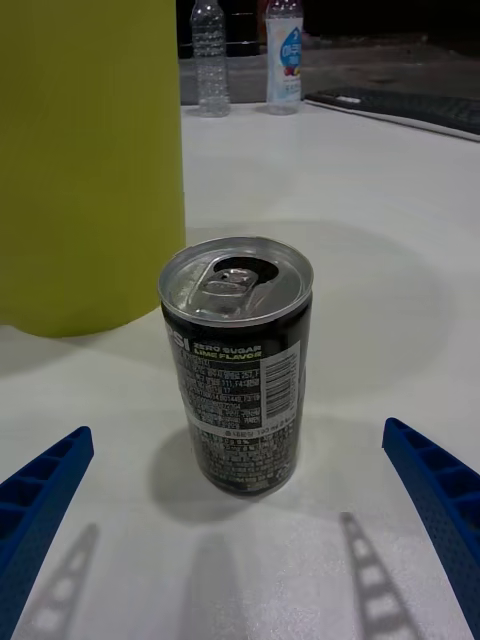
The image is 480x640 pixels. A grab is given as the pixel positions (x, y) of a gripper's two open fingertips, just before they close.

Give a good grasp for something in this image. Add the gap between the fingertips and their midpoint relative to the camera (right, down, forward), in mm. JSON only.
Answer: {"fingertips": [[141, 348], [334, 332]], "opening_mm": 74, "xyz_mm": [1, 7, 150]}

